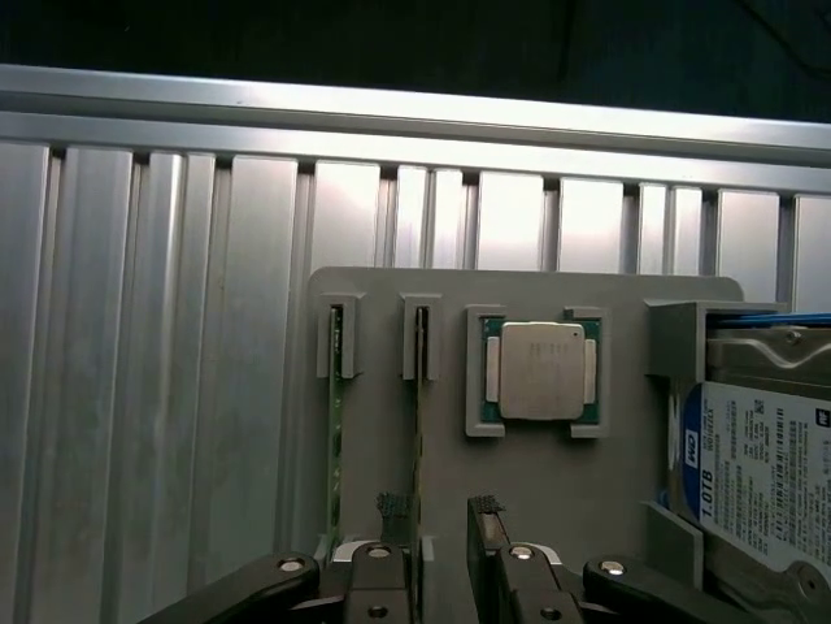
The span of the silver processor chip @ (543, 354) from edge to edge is 3.7 cm.
